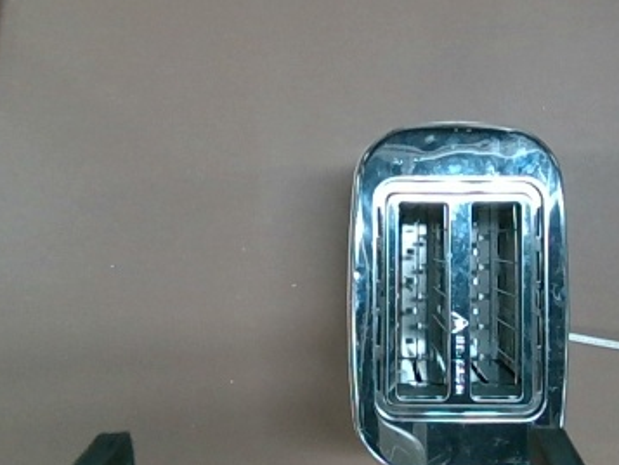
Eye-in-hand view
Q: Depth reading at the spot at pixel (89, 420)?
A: 68.4 cm
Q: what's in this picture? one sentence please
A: a shiny two-slot toaster seen from above on a plain brownish-grey surface, with a pale cord running off to the right and dark gripper tips at the bottom edge.
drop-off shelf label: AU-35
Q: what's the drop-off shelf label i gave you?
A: the drop-off shelf label is AU-35.
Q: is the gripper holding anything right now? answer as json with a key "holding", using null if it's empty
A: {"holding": null}
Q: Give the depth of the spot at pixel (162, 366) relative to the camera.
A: 67.7 cm
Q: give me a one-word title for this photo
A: toaster
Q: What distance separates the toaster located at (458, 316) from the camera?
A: 46.7 cm
